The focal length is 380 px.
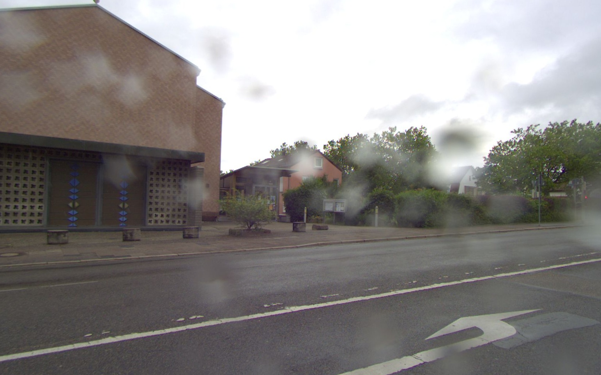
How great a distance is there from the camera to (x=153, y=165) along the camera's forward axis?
19518 mm

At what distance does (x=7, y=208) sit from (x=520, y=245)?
19824 mm

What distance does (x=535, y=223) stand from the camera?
23875 mm

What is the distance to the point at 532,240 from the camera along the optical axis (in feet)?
45.9

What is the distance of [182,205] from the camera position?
66.9 ft

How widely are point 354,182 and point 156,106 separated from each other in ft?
101

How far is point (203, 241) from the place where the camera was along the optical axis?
42.0 ft

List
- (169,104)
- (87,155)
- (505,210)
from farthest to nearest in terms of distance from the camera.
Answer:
(505,210) → (169,104) → (87,155)

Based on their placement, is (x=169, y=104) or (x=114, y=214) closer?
(x=114, y=214)

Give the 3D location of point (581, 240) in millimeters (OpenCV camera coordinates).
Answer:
(9807, 1782, 14042)

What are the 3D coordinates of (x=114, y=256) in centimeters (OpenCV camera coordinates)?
(-498, 178, 993)

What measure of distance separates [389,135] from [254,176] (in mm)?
40763

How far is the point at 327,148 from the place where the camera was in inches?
3174

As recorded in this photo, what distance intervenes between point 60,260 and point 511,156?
54.3 m

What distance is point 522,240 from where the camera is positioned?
13951mm

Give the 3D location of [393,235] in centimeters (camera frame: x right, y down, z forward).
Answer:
(388, 195, 1630)

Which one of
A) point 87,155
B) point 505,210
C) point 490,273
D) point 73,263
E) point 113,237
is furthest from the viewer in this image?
point 505,210

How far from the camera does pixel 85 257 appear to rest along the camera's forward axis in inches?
374

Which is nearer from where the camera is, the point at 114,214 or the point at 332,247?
the point at 332,247

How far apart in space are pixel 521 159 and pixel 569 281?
2009 inches

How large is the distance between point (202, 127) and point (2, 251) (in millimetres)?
18854

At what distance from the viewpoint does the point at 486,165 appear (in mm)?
58162
